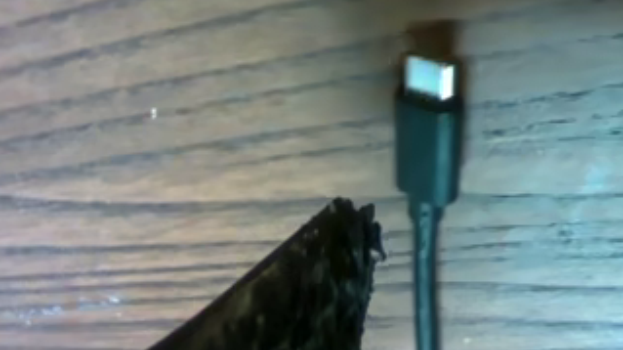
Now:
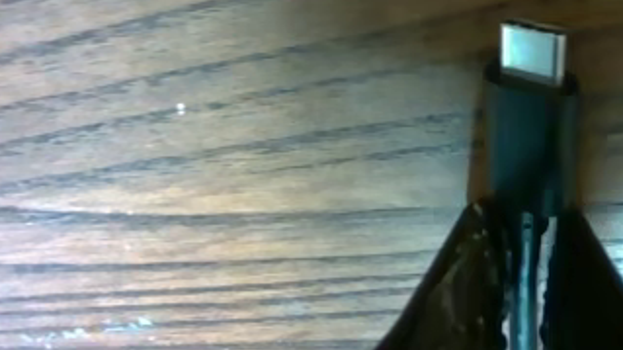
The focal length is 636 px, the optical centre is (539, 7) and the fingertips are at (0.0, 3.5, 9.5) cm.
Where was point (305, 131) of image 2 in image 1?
[253, 133]
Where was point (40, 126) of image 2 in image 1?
[38, 126]
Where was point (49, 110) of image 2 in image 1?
[47, 113]
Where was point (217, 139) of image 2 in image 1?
[183, 139]
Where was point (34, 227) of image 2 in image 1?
[25, 214]
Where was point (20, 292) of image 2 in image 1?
[9, 272]
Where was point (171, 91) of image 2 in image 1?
[147, 98]
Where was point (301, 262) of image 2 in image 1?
[248, 245]
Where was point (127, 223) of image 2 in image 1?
[105, 211]
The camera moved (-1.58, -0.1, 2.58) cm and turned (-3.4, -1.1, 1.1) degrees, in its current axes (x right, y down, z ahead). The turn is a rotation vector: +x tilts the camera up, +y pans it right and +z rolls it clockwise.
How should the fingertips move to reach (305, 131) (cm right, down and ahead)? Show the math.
Same point in image 1: (253, 133)
Lens distortion: small
Without the rotation = (253, 133) rotated by (3.4, 1.1, -1.1) degrees = (272, 99)
Disparity in x = 272 - 305 = -33 px
Pixels from centre = 272 - 539 = -267 px
Depth = (focal length · move right - pixels from centre · move ahead) / disparity = (636 · (-1.58) - (-267) · 2.58) / (-33) = (-1004.88 - (-688.86)) / (-33) = -316.02 / (-33) = 9.6 cm
Right of the camera = (x - centre x) · depth / focal length = (305 - 539) · 9.6 / 636 = -3.5 cm
Down from the camera = (y - centre y) · depth / focal length = (131 - 7) · 9.6 / 636 = 1.9 cm
From the fingertips = (right, down, depth) - fingertips = (-3.5, 1.9, 9.6) - (0.0, 3.5, 9.5) = (-3.5, -1.6, 0.1) cm
Would the fingertips close on that exact spot? maybe
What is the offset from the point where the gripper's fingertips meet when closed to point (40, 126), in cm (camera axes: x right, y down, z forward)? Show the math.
Same point in image 1: (38, 126)
Lens distortion: small
Without the rotation = (38, 126) rotated by (3.4, 1.1, -1.1) degrees = (64, 95)
Disparity in y = 95 - 126 = -31 px
Pixels from centre = 95 - 7 = 88 px
Depth = (focal length · move down - pixels from centre · move ahead) / disparity = (636 · (-0.1) - 88 · 2.58) / (-31) = (-63.6 - 227.04) / (-31) = -290.64 / (-31) = 9.4 cm
Right of the camera = (x - centre x) · depth / focal length = (40 - 539) · 9.4 / 636 = -7.4 cm
Down from the camera = (y - centre y) · depth / focal length = (126 - 7) · 9.4 / 636 = 1.8 cm
From the fingertips = (right, down, depth) - fingertips = (-7.4, 1.8, 9.4) - (0.0, 3.5, 9.5) = (-7.4, -1.7, -0.1) cm
Would the fingertips close on that exact spot? no
